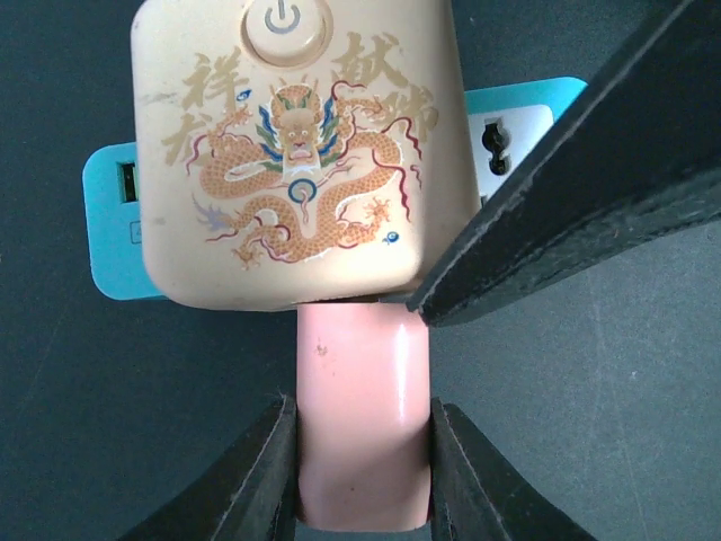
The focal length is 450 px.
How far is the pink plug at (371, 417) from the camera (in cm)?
8.4
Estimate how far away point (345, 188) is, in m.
0.068
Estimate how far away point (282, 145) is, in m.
0.069
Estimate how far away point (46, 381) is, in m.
0.171
